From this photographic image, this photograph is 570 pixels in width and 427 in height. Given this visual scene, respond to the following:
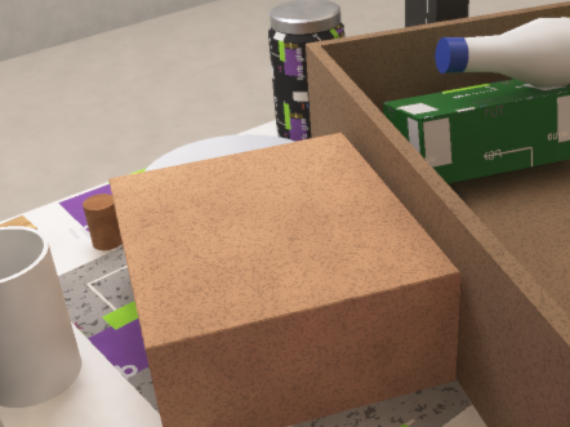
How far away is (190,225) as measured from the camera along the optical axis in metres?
0.541

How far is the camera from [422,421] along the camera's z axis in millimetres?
491

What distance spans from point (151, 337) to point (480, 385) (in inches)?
7.90

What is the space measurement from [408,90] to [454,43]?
0.373 ft

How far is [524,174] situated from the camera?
737 millimetres

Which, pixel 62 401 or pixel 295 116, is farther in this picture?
pixel 295 116

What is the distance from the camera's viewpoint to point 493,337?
44.8cm

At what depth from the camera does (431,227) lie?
0.512 meters

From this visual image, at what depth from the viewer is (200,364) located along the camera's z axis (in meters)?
0.450

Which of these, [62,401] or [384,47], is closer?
[62,401]

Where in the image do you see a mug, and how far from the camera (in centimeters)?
(7, 314), 49.0 centimeters

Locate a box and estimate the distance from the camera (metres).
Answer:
(281,290), 0.469 metres

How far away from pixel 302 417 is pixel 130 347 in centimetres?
14.8

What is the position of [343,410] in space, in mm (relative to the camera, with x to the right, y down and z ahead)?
(37, 125, 502)

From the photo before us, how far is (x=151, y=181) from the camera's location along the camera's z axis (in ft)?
1.967

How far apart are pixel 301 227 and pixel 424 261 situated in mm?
89

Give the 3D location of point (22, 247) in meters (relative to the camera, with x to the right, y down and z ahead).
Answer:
(-0.178, 0.023, 0.539)

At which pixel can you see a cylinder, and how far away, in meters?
(102, 222), 0.672 meters

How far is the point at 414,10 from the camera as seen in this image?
2.928 ft
